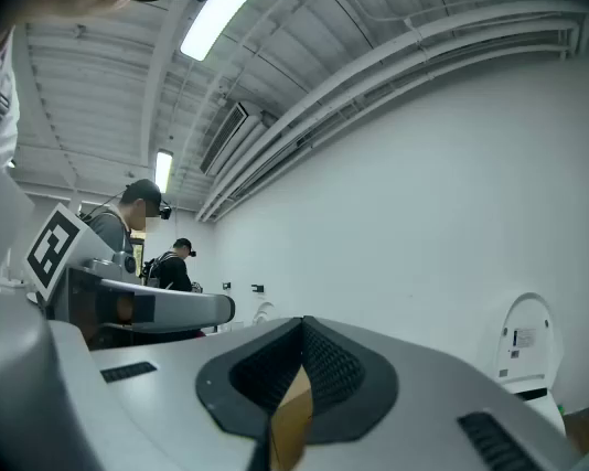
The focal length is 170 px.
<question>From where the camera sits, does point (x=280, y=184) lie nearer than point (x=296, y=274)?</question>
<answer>no</answer>
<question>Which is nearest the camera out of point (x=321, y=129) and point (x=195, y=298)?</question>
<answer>point (x=195, y=298)</answer>
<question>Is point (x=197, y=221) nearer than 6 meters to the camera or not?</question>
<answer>yes</answer>
